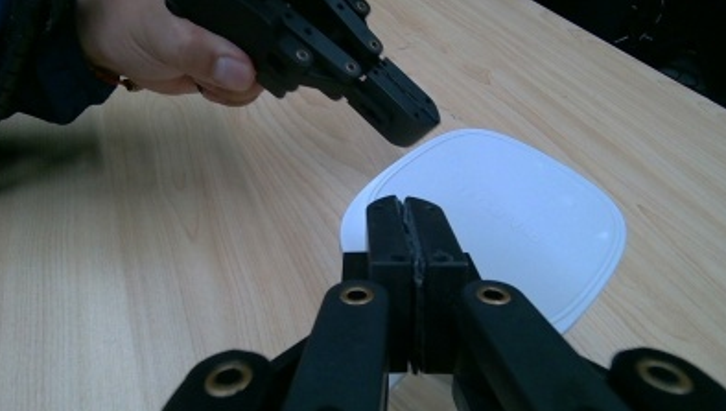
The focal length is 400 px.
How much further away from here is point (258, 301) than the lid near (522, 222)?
10 cm

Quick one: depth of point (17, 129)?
32 cm

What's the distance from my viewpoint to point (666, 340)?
22 cm

